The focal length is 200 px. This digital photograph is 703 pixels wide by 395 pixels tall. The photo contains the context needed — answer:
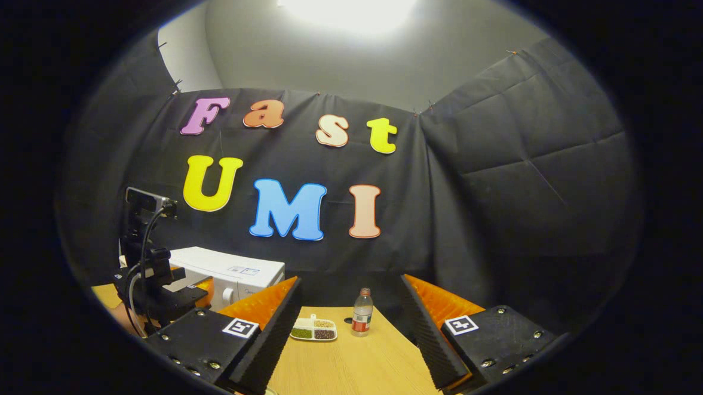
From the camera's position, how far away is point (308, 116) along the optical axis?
3.271 ft

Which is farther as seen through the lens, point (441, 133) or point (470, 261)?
point (441, 133)

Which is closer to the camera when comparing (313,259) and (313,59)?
(313,259)

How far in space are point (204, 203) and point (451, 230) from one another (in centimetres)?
118.9

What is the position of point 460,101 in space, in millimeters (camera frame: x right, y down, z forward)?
(553, -549, 736)

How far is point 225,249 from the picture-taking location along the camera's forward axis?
734mm

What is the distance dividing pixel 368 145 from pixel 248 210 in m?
0.728

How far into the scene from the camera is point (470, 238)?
26.83 inches

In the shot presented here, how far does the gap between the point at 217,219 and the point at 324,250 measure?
548 mm

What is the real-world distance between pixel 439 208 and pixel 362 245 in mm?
421

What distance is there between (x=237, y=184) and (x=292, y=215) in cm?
33.4

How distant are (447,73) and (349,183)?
83.94 inches

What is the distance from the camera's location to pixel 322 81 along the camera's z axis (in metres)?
1.921

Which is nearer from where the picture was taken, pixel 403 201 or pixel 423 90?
pixel 403 201

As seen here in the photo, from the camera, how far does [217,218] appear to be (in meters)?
0.756

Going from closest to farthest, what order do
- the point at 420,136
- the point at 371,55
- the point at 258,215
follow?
the point at 258,215
the point at 420,136
the point at 371,55

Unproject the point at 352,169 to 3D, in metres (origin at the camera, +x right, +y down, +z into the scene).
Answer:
(0.006, -0.159, 0.954)

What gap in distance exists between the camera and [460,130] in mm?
734

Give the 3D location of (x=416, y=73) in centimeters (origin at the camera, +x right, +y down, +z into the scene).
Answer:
(78.5, -169.1, 173.5)

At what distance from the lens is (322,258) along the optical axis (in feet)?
2.698

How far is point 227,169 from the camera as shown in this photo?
0.820 meters

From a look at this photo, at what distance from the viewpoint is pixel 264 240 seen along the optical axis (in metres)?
0.792

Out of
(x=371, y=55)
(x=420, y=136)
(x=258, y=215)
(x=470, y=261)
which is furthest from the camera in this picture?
(x=371, y=55)
